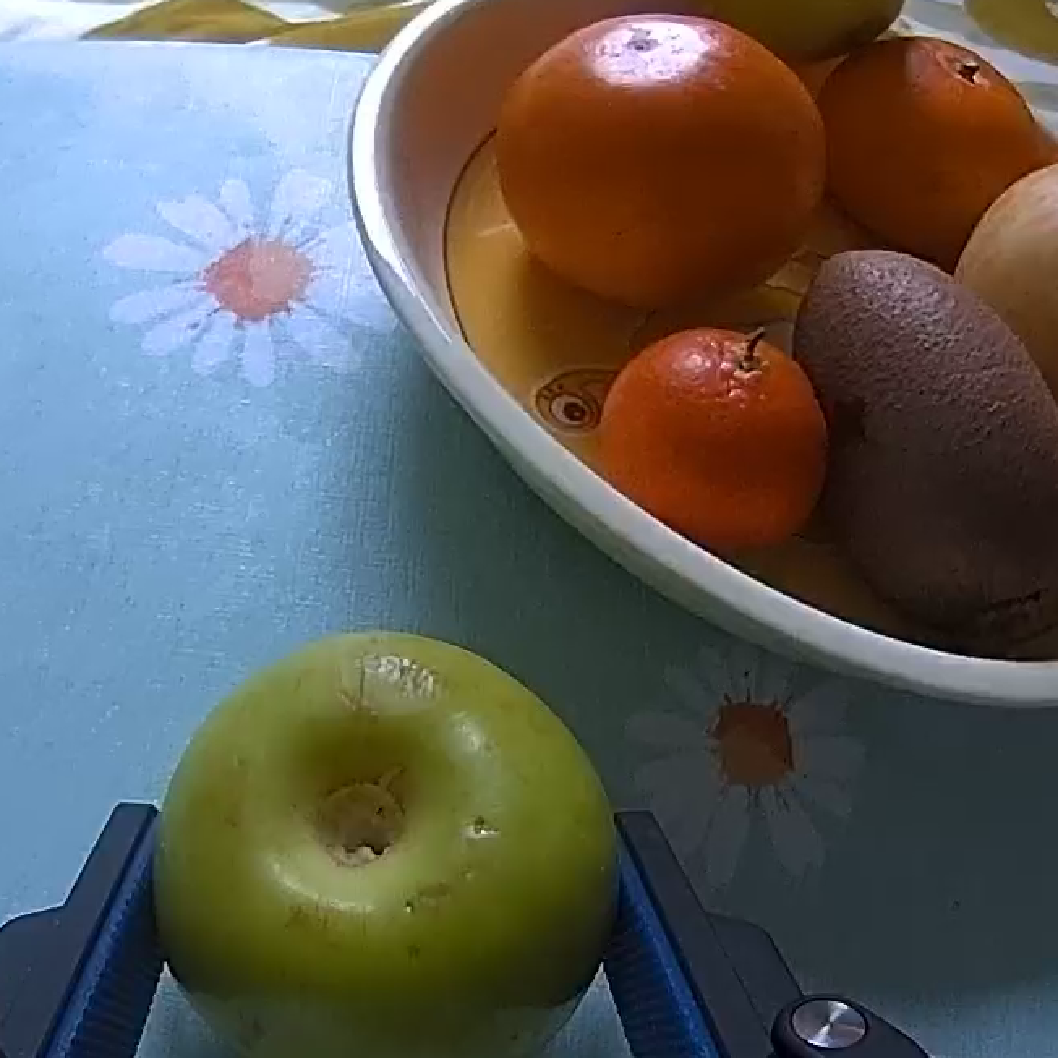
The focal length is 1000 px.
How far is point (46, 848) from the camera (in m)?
0.136
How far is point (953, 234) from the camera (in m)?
0.186
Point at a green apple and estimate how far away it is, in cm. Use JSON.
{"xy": [389, 859], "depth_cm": 10.0}
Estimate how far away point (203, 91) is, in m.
0.225
